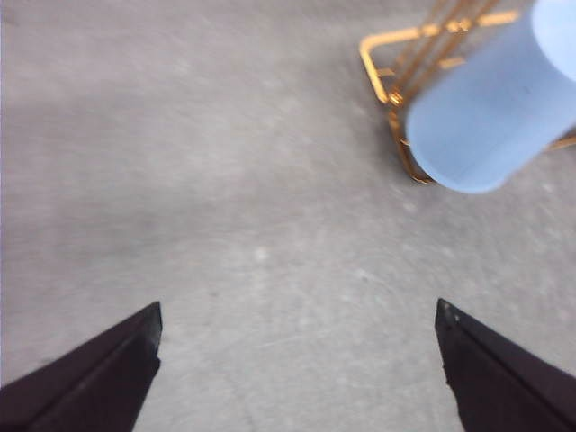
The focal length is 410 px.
What depth would a depth sensor at the camera report for the point at column 529, row 147?
=> 9.3 inches.
Is the point at column 109, row 408 located more distant from the camera compared to the point at column 382, row 339?
=> No.
Determine the distance from the point at column 370, row 170 to the point at column 443, row 151.
=> 2.9 inches.
the point at column 443, row 151 further than 23 inches from cam
=> No.
Find the real distance, not the image one, between the point at column 382, row 339 and the point at column 109, row 408.
=> 9.3 inches.
What's the z-distance of the point at column 346, row 245 from the camera?
=> 12.4 inches.
How far is the point at column 370, row 170 from where the picture was taken?
=> 13.1 inches.
Tell me the distance from the viewpoint to the point at column 86, row 71.
=> 12.3 inches.
